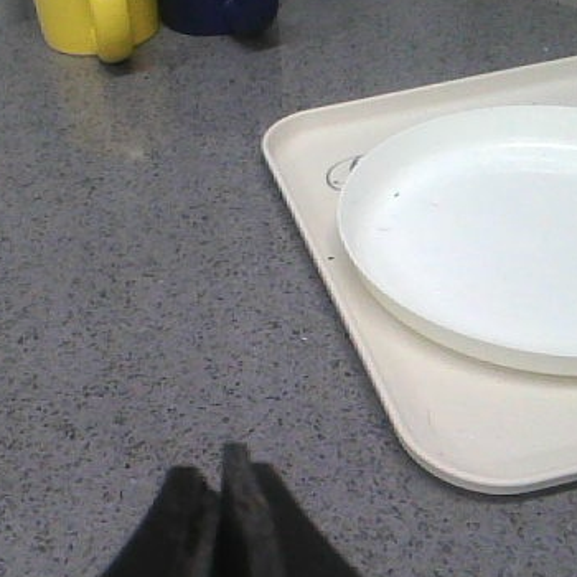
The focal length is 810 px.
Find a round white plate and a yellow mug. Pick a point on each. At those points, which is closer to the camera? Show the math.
Round white plate: pixel (548, 239), depth ≈ 37.0 cm
Yellow mug: pixel (101, 17), depth ≈ 52.1 cm
Comparison: 37.0 < 52.1
Closer to the camera: round white plate
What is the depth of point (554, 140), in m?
0.417
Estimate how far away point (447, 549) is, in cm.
26.5
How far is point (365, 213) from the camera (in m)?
0.391
